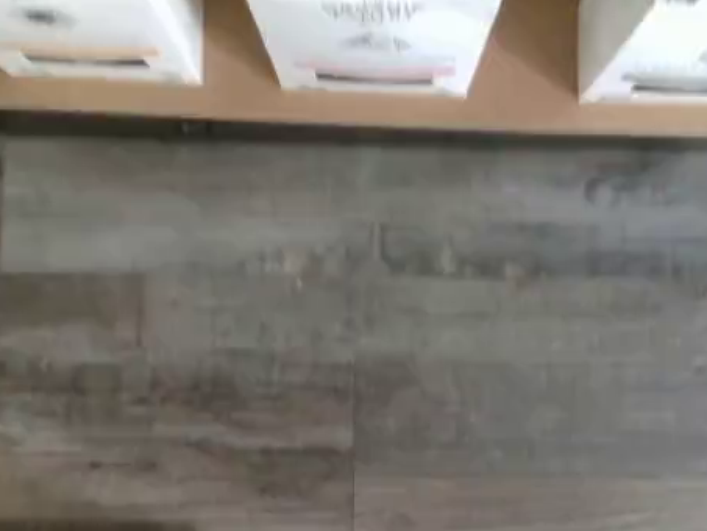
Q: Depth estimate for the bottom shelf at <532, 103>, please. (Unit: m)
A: 0.614m
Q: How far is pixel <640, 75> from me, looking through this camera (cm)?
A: 54.3cm
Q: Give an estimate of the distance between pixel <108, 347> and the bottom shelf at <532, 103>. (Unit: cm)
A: 33.5cm
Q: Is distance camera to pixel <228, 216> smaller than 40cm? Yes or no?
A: no
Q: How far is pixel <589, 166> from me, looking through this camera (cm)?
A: 68.0cm
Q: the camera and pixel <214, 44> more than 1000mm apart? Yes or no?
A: no
